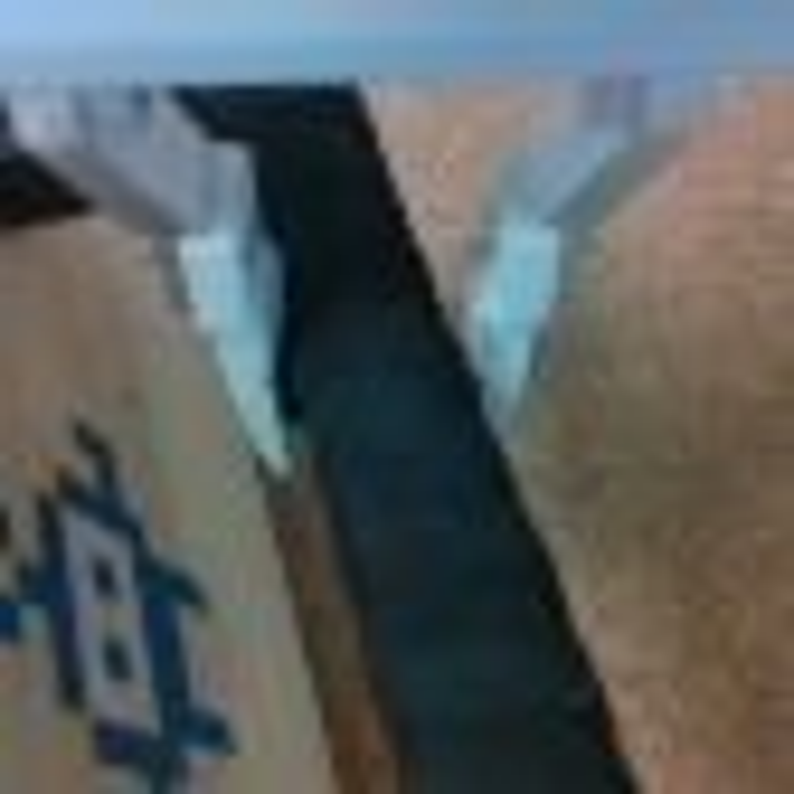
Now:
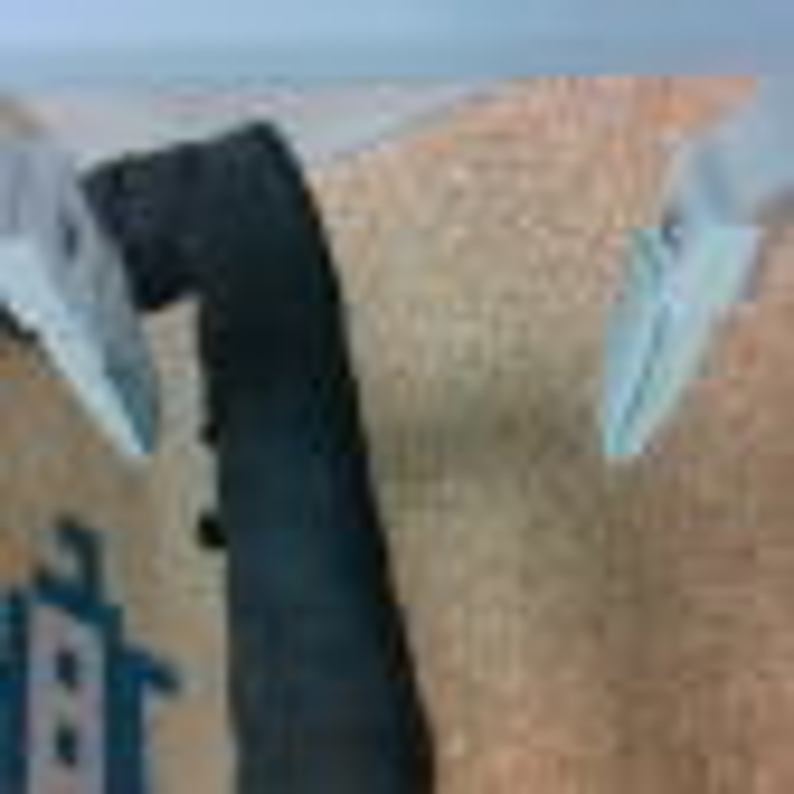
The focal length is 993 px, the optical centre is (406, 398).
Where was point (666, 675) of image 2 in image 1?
[726, 579]
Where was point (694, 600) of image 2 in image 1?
[750, 498]
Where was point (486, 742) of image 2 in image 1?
hidden
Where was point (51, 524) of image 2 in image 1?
[71, 430]
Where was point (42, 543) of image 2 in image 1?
[64, 450]
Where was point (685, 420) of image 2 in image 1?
[720, 316]
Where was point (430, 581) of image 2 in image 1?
hidden
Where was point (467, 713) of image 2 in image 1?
hidden
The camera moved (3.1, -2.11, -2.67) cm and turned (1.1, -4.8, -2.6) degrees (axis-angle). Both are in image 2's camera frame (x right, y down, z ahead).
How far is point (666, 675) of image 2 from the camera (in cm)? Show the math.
In image 1: (726, 579)
Lens distortion: small
With the camera's turn undone = (726, 579) rotated by (-1.1, 4.8, 2.6) degrees = (813, 622)
Parallax in x = 813 − 666 = 147 px
Pixels from centre = 813 − 406 = 407 px
Depth = (focal length × move right − pixels from centre × move ahead) / parallax = (993 × 3.1 − 407 × (-2.67)) / 147 = (3078.3 − (-1086.69)) / 147 = 4164.99 / 147 = 28.3 cm
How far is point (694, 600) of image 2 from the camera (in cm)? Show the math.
In image 1: (750, 498)
Lens distortion: small
With the camera's turn undone = (750, 498) rotated by (-1.1, 4.8, 2.6) degrees = (842, 539)
Parallax in x = 842 − 694 = 148 px
Pixels from centre = 842 − 406 = 436 px
Depth = (focal length × move right − pixels from centre × move ahead) / parallax = (993 × 3.1 − 436 × (-2.67)) / 148 = (3078.3 − (-1164.12)) / 148 = 4242.42 / 148 = 28.7 cm
